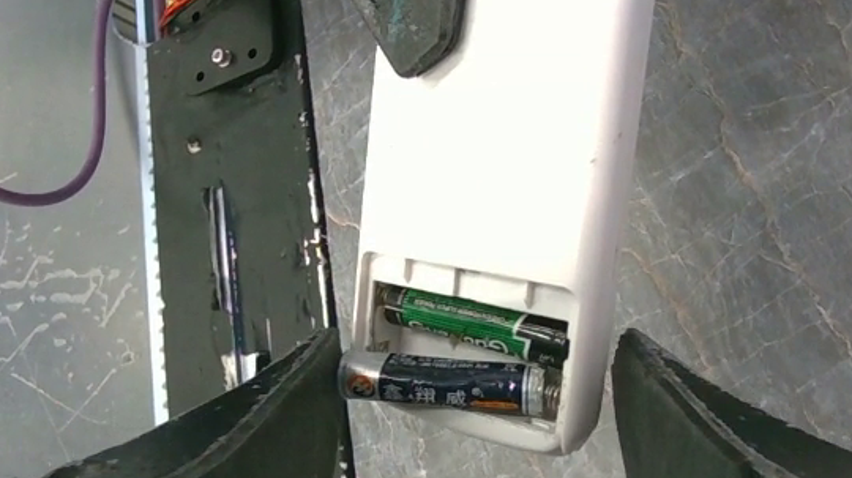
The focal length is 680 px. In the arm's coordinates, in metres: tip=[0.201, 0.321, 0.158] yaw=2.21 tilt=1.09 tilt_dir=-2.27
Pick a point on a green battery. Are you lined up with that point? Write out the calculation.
Green battery: at (529, 336)
Going straight down, the gripper lands at: (478, 340)
Error right in the picture ≈ 0.018 m
Error up in the picture ≈ 0.000 m
Picture right, in the arm's axes = (cos(yaw), sin(yaw)) = (cos(2.21), sin(2.21)) = (-0.597, 0.803)
Picture up, in the arm's axes = (-sin(yaw), cos(yaw)) = (-0.803, -0.597)
Move = error right × picture right + error up × picture up = 0.018 × (-0.597, 0.803) + 0.000 × (-0.803, -0.597) = (-0.011, 0.014) m
Goal = tip + move = (0.201, 0.321) + (-0.011, 0.014) = (0.190, 0.335) m
Distance to move = √((-0.011)² + 0.014²) = 0.018 m
Lined up (within 0.02 m)? 0.018 < 0.02, so yes
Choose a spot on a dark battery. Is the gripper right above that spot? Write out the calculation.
Dark battery: at (403, 379)
Going straight down, the gripper lands at: (478, 340)
Error right in the picture ≈ -0.008 m
Error up in the picture ≈ -0.008 m
Picture right, in the arm's axes = (cos(yaw), sin(yaw)) = (cos(2.21), sin(2.21)) = (-0.597, 0.803)
Picture up, in the arm's axes = (-sin(yaw), cos(yaw)) = (-0.803, -0.597)
Move = error right × picture right + error up × picture up = -0.008 × (-0.597, 0.803) + (-0.008) × (-0.803, -0.597) = (0.011, -0.002) m
Goal = tip + move = (0.201, 0.321) + (0.011, -0.002) = (0.212, 0.319) m
Distance to move = √(0.011² + (-0.002)²) = 0.011 m
Lined up (within 0.02 m)? 0.011 < 0.02, so yes
